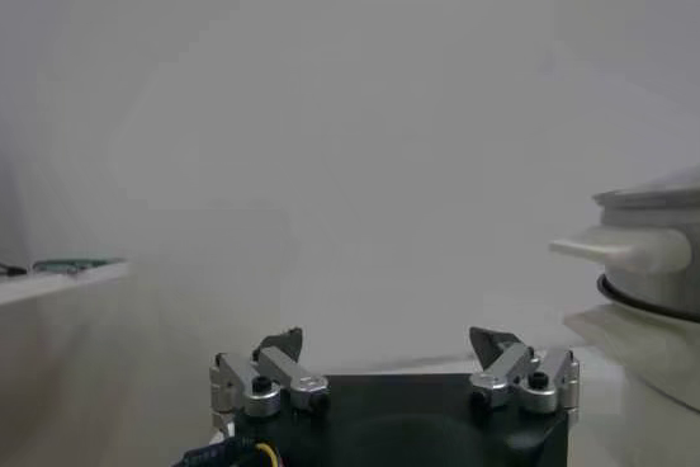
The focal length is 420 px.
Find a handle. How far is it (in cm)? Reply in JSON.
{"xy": [635, 250], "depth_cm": 23.3}
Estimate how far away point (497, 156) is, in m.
0.584
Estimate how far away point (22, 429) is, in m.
0.653
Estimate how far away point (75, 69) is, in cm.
59.5
